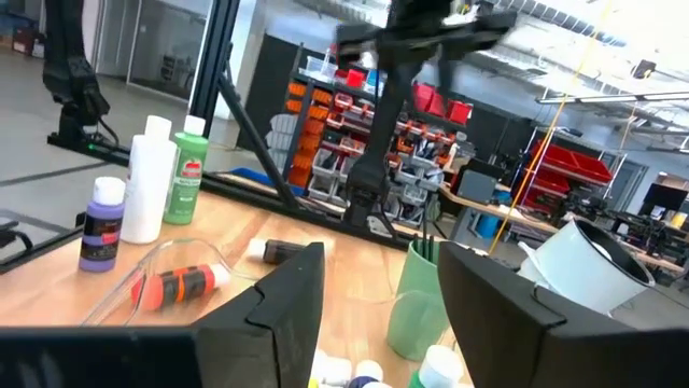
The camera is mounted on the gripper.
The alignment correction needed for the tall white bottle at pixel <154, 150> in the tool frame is 24.4 cm left and 4.0 cm down.
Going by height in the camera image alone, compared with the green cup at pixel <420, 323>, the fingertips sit higher.
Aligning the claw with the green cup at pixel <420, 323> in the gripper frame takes 6.9 cm right and 20.8 cm down.
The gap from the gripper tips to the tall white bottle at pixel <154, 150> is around 40.3 cm.
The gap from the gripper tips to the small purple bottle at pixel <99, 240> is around 37.1 cm.
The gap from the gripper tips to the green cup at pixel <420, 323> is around 30.6 cm.
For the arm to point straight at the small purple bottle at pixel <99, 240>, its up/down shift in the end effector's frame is 11.5 cm down.
